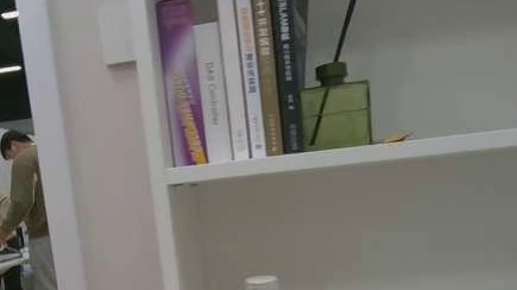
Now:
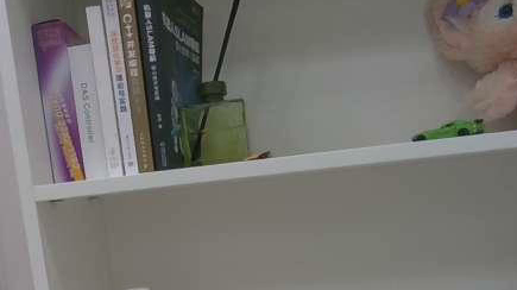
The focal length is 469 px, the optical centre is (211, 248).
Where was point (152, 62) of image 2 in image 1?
[285, 40]
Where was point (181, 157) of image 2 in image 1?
[303, 140]
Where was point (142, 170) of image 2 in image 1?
[270, 153]
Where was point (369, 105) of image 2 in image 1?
[480, 89]
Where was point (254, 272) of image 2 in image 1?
[354, 263]
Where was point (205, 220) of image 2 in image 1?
[304, 209]
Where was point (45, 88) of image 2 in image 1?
[169, 68]
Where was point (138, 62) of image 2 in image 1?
[270, 40]
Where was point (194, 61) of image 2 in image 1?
[301, 43]
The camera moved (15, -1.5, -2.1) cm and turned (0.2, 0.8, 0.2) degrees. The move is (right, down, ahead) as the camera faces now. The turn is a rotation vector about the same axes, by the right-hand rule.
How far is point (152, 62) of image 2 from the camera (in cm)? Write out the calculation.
Match in image 1: (285, 40)
Lens distortion: small
Without the rotation = (285, 40) rotated by (-0.2, -0.8, -0.2) degrees = (277, 42)
Disparity in x = 277 - 152 = 125 px
Pixels from centre = 277 - 211 = 66 px
Depth = (focal length × move right - pixels from centre × move ahead) / disparity = (469 × 15 - 66 × (-2.1)) / 125 = (7035 - (-138.6)) / 125 = 7173.6 / 125 = 57.4 cm
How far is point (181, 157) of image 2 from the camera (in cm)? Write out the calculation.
Match in image 1: (303, 140)
Lens distortion: small
Without the rotation = (303, 140) rotated by (-0.2, -0.8, -0.2) degrees = (296, 142)
Disparity in x = 296 - 181 = 115 px
Pixels from centre = 296 - 211 = 85 px
Depth = (focal length × move right - pixels from centre × move ahead) / disparity = (469 × 15 - 85 × (-2.1)) / 115 = (7035 - (-178.5)) / 115 = 7213.5 / 115 = 62.7 cm
